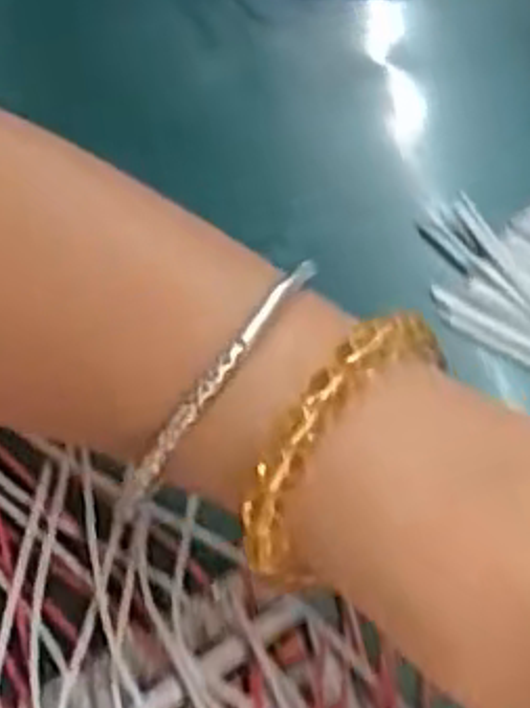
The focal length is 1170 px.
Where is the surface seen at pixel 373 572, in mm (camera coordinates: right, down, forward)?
(18, 36, 199)

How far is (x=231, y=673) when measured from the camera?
250 mm

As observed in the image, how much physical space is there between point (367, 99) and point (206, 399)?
8.49 inches

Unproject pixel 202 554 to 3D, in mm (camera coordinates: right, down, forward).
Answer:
(-14, 45, 281)

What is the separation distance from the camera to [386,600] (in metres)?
0.198

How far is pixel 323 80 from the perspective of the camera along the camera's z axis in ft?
1.384

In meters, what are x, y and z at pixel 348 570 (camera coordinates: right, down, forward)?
(0.014, 0.036, 0.201)

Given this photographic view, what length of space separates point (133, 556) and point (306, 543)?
8.8 centimetres

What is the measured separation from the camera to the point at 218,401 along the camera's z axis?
0.217 metres

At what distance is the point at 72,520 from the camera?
290mm

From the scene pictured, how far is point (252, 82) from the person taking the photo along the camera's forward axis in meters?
0.437

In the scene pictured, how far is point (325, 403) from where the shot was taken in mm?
205

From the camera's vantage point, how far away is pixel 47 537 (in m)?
0.285

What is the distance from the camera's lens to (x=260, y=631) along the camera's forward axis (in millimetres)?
256
